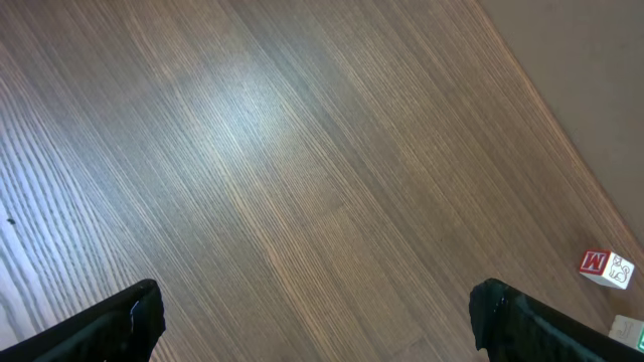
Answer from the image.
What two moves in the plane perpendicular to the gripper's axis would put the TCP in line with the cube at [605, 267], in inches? The gripper should go 12.0 in right and 6.5 in down.
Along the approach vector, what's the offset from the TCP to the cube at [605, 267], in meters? Around 0.202 m forward.
